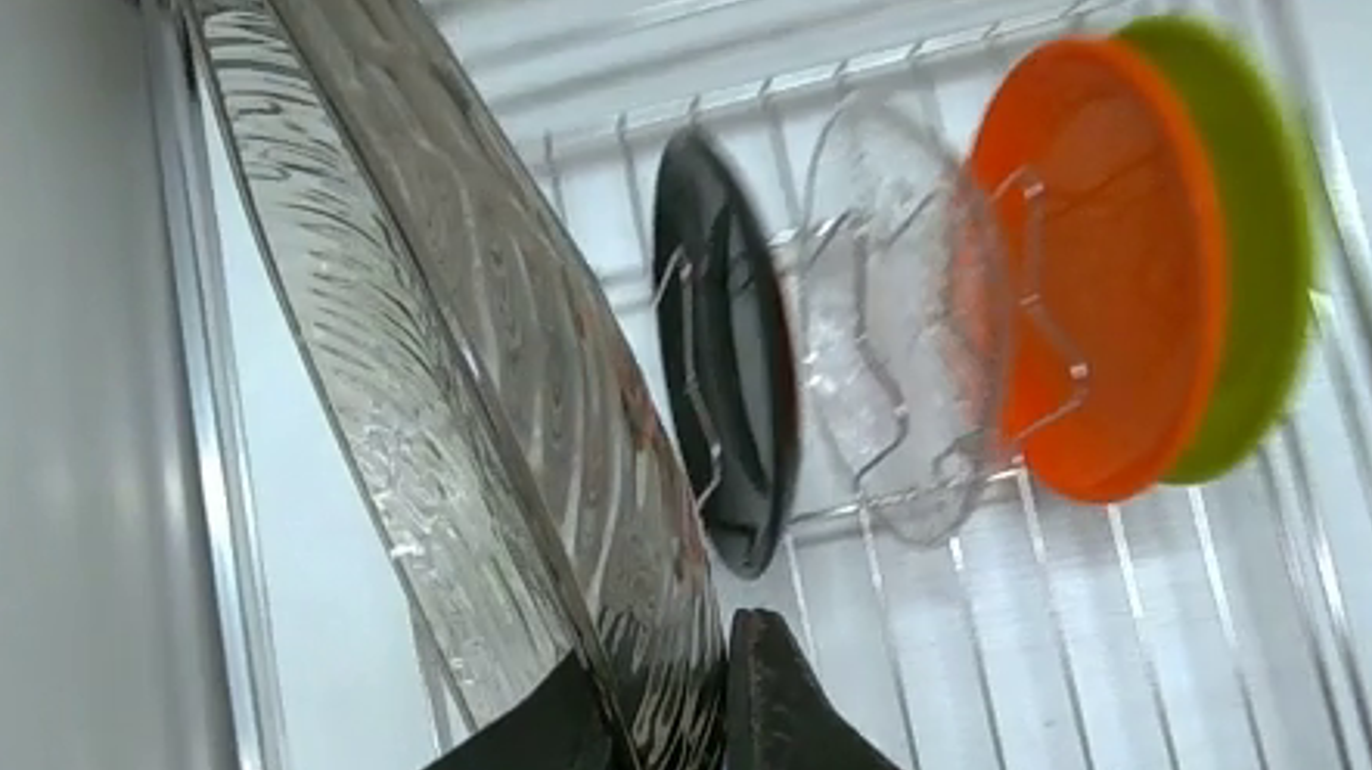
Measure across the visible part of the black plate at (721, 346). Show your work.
Physical size: about 14.8 cm
Opposite edges: (688, 128), (762, 572)
Apparent size = sqrt((762 - 688)^2 + (572 - 128)^2) = 450 px
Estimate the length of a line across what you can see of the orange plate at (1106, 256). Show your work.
Physical size: about 14.2 cm
Opposite edges: (1079, 39), (1133, 493)
Apparent size = sqrt((1133 - 1079)^2 + (493 - 39)^2) = 457 px
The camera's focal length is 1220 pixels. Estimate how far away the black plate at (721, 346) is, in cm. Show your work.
Distance from the camera = focal length * physical size / apparent size = 1220 * 14.8 / 450 = 40.1 cm
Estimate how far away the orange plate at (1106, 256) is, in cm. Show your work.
Distance from the camera = focal length * physical size / apparent size = 1220 * 14.2 / 457 = 37.9 cm
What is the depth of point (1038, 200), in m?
0.414
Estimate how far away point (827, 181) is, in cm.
49.5
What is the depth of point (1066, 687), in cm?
46.6
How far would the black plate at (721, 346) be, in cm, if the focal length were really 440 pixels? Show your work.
Distance from the camera = focal length * physical size / apparent size = 440 * 14.8 / 450 = 14.5 cm
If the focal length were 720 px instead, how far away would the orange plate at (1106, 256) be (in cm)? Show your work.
Distance from the camera = focal length * physical size / apparent size = 720 * 14.2 / 457 = 22.4 cm
